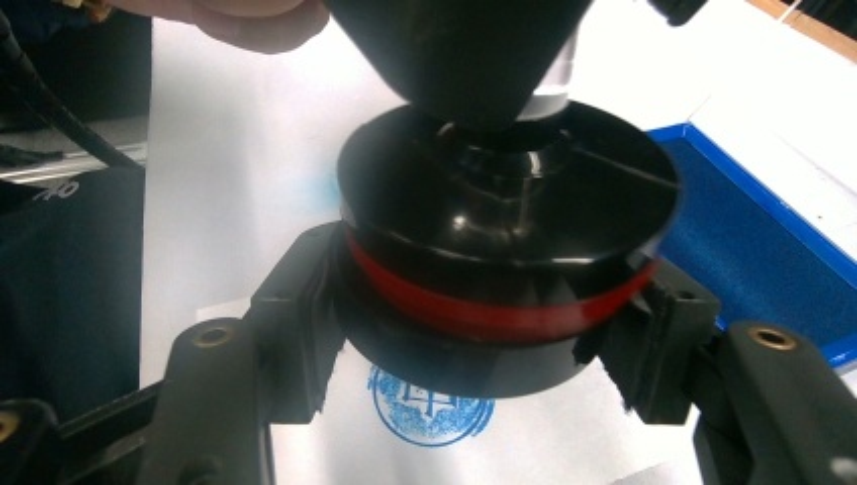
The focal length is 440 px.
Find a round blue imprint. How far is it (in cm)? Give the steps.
Location: (427, 417)
Endpoints: (375, 400), (480, 430)
Apparent size = √((480 - 375)² + (430 - 400)²) = 109 px
Physical size ≈ 3.6 cm
Distance = focal length × physical size / apparent size = 440 × 3.6 / 109 = 14.5 cm
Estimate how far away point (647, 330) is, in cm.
7.6
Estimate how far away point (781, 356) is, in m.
0.062
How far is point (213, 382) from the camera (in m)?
0.058
